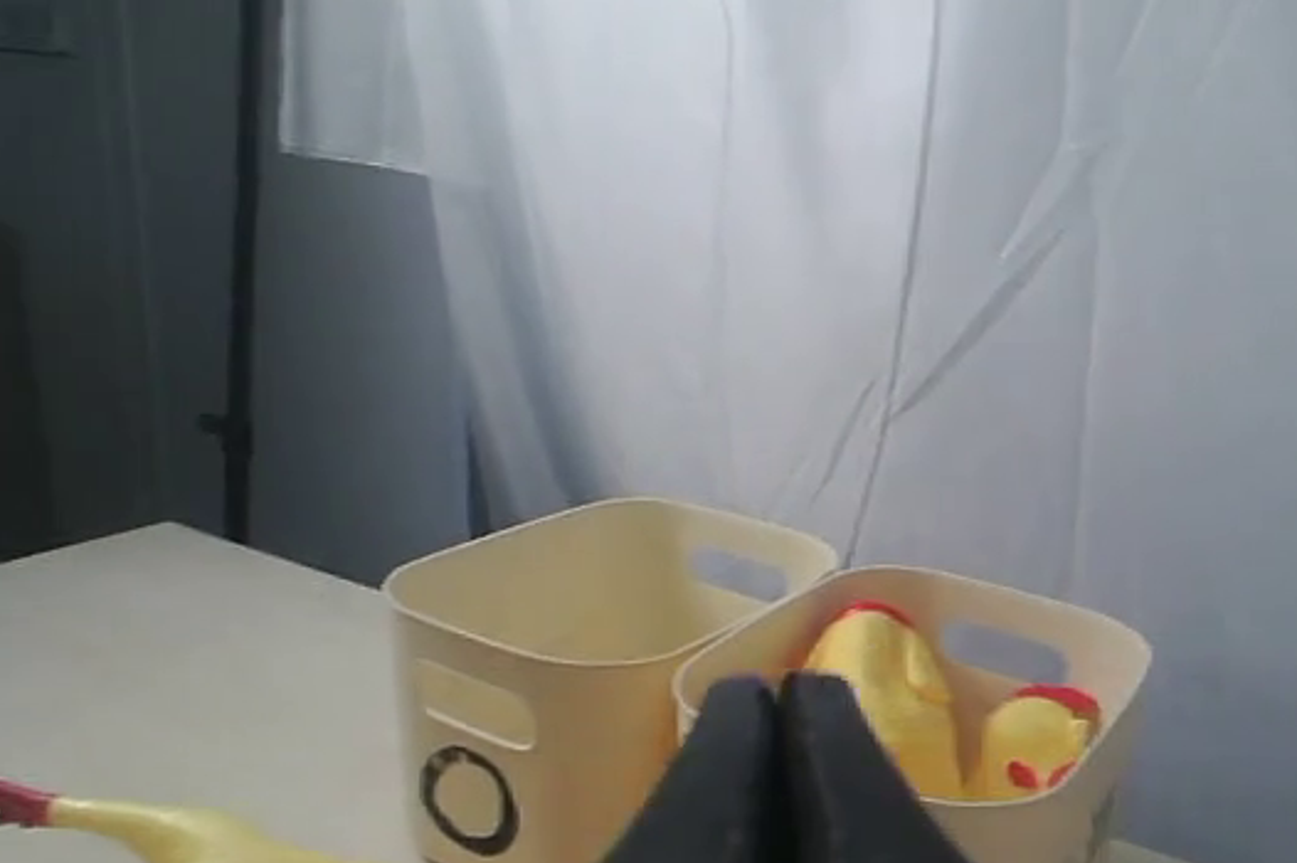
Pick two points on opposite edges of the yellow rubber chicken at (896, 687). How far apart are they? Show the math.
Real size ≈ 9.9 cm
Endpoints: (834, 619), (955, 752)
Size in pixels = √((955 − 834)² + (752 − 619)²) = 180 px
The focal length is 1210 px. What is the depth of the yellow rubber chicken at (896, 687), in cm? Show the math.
Distance from the camera = focal length × real size / size in pixels = 1210 × 9.9 / 180 = 66.5 cm
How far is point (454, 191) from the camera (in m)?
1.073
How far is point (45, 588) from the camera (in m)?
0.946
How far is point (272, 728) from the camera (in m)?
0.761
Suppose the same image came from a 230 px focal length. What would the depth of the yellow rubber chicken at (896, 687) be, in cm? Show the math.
Distance from the camera = focal length × real size / size in pixels = 230 × 9.9 / 180 = 12.7 cm
